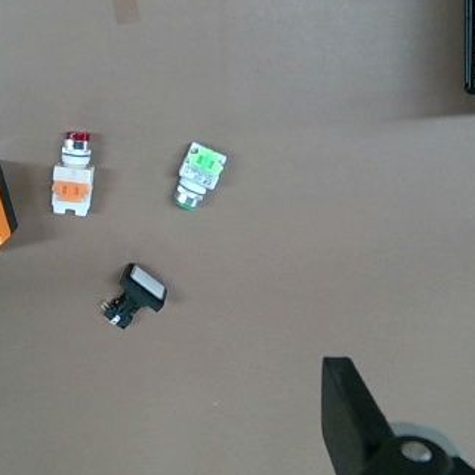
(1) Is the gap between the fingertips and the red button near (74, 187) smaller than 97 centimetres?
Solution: yes
